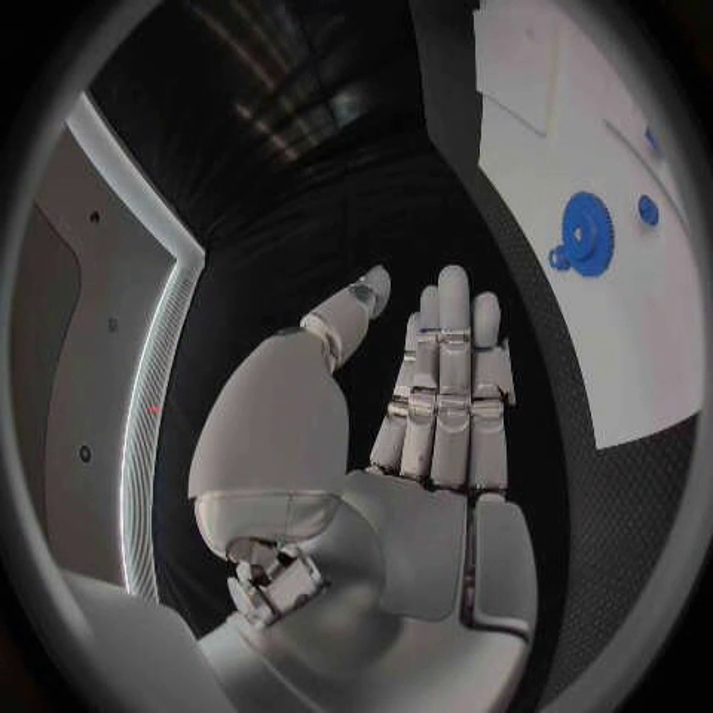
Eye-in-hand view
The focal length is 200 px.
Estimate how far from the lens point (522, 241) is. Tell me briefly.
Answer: About 21.0 centimeters.
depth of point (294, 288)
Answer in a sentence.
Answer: I'd say 90.8 centimeters.
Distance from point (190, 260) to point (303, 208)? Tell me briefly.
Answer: Close to 107.8 centimeters.
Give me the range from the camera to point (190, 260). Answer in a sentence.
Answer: Point (190, 260) sits about 127.0 centimeters away.
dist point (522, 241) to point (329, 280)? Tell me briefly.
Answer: Straight line: 75.3 centimeters.
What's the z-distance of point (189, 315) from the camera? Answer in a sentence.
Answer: I'd say 121.5 centimeters.
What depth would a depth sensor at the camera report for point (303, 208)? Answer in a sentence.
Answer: It's 112.7 centimeters away.
